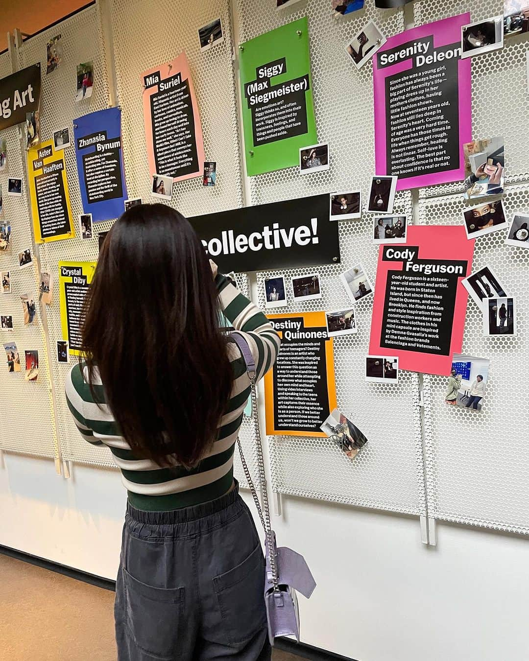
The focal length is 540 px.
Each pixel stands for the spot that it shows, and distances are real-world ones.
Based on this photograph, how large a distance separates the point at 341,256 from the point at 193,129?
75cm

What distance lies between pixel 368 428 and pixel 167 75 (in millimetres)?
1455

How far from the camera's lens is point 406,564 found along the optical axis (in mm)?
1698

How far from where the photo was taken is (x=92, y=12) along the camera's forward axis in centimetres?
216

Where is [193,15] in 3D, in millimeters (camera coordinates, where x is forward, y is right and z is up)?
(1895, -250, 1114)

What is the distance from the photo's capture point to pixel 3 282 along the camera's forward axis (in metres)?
2.74

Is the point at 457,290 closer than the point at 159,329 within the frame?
No

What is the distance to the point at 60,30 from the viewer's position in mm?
2311

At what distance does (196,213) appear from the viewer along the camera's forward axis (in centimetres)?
201

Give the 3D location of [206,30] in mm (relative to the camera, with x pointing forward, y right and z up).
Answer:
(1868, -201, 1048)

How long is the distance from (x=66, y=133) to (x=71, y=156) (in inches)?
4.1

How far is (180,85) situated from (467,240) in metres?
1.18

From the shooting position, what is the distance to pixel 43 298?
2.55 meters

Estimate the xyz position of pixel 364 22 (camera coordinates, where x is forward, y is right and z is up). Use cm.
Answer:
(154, 29, 89)

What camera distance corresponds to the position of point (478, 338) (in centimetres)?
148

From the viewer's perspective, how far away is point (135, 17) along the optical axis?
80.9 inches

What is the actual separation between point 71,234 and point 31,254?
32 cm

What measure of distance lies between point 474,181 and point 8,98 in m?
2.21

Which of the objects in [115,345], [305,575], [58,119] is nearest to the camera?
[115,345]

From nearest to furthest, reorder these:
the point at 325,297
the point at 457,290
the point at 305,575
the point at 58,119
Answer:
the point at 305,575, the point at 457,290, the point at 325,297, the point at 58,119

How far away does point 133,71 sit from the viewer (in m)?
2.10

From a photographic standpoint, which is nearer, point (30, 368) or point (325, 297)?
point (325, 297)

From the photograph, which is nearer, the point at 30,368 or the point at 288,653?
the point at 288,653
